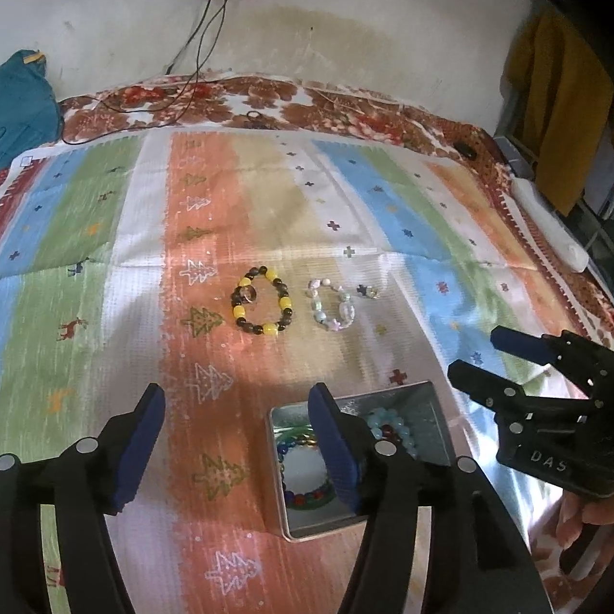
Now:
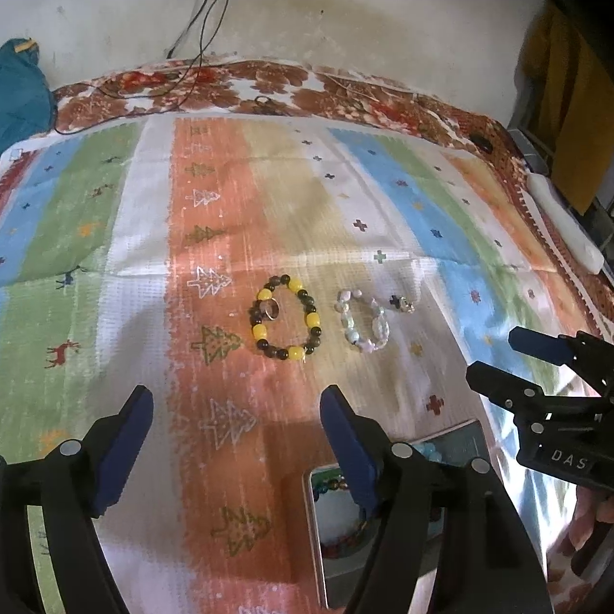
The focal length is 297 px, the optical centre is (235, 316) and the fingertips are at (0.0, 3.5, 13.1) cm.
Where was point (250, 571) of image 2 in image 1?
[226, 516]
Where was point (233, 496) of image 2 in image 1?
[212, 445]
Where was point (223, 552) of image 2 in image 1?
[202, 496]
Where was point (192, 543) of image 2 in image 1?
[175, 486]
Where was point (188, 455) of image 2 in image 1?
[174, 408]
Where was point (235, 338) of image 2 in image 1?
[218, 316]
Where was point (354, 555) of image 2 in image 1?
[320, 509]
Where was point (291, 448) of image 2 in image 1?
[263, 407]
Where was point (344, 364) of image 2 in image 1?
[313, 339]
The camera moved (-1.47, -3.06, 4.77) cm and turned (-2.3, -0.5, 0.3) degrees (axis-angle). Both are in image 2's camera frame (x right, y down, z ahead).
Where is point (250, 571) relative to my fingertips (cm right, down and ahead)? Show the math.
In image 1: (226, 516)
Lens distortion: too large to triangulate
Estimated depth ~ 14.8 cm
Right of the camera ~ 1.0 cm
Down from the camera ~ 17.5 cm
From the fingertips = (right, down, depth) - fingertips = (1.0, 17.5, 14.8) - (0.0, 3.5, 13.1) = (1.0, 14.0, 1.7) cm
Between the fingers? no
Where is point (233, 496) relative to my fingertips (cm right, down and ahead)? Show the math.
In image 1: (212, 445)
Lens distortion: too large to triangulate
Estimated depth ~ 17.9 cm
Right of the camera ~ -0.1 cm
Down from the camera ~ 12.5 cm
From the fingertips = (right, down, depth) - fingertips = (-0.1, 12.5, 17.9) - (0.0, 3.5, 13.1) = (-0.1, 9.0, 4.8) cm
Between the fingers? no
